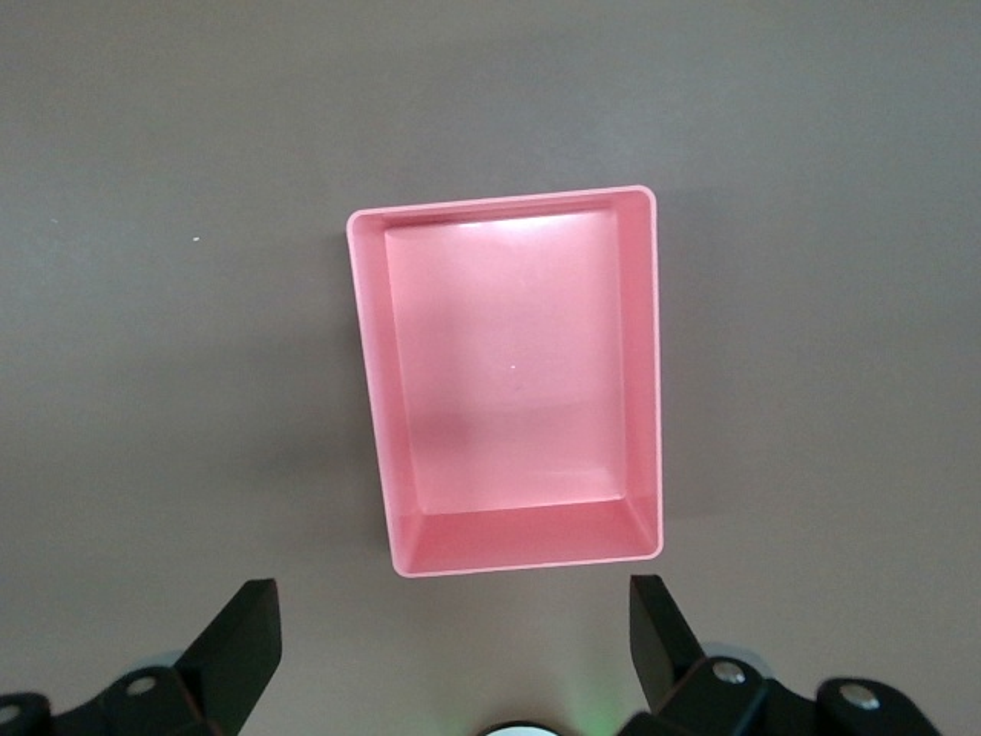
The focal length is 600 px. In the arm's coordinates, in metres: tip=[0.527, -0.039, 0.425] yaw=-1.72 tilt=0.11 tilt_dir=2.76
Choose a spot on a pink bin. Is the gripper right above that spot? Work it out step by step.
Pink bin: at (523, 545)
Where the gripper would land: (489, 336)
Offset right in the picture ≈ 0.031 m
Offset up in the picture ≈ -0.188 m
Picture right, in the arm's axes = (cos(yaw), sin(yaw)) = (cos(-1.72), sin(-1.72)) = (-0.149, -0.989)
Picture up, in the arm's axes = (-sin(yaw), cos(yaw)) = (0.989, -0.149)
Move = offset right × picture right + offset up × picture up = 0.031 × (-0.149, -0.989) + (-0.188) × (0.989, -0.149) = (-0.191, -0.003) m
New position = tip + move = (0.527, -0.039) + (-0.191, -0.003) = (0.336, -0.042) m
Distance to move = √((-0.191)² + (-0.003)²) = 0.191 m
Lined up (within 0.02 m)? 0.191 ≥ 0.02, so no
